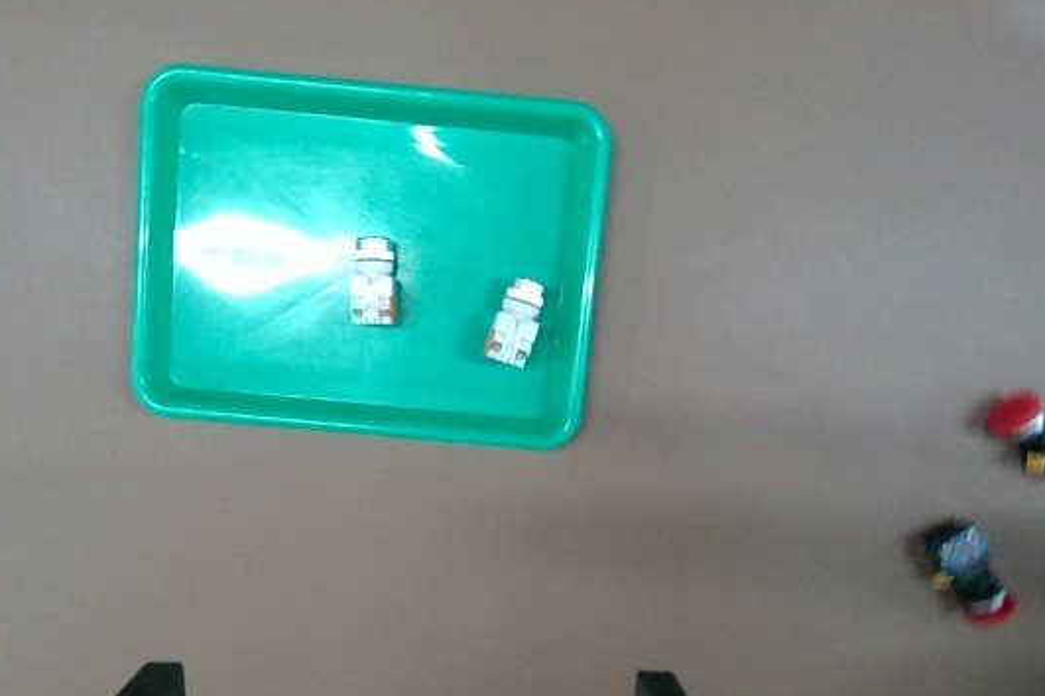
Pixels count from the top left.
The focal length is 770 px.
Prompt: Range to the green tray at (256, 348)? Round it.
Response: It's 0.59 metres away.

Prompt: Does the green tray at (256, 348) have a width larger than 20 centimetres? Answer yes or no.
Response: yes

